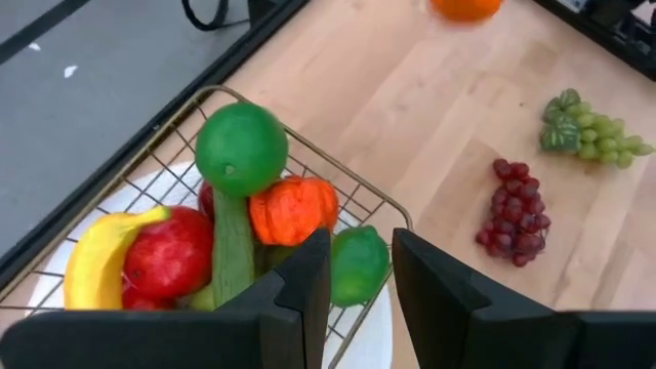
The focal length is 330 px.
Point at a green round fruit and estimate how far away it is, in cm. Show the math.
Pixel: (242, 148)
Endpoints: (209, 182), (274, 117)
Size in the image = √((274 - 209)² + (182 - 117)²) = 92 px
True size ≈ 6.8 cm
Depth = focal length · true size / size in the image = 330 · 6.8 / 92 = 24.4 cm
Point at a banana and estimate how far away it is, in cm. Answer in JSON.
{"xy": [92, 277], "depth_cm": 23.9}
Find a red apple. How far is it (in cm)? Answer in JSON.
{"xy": [167, 267], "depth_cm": 26.2}
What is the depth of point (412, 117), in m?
0.45
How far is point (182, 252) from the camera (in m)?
0.27
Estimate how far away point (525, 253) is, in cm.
38.7
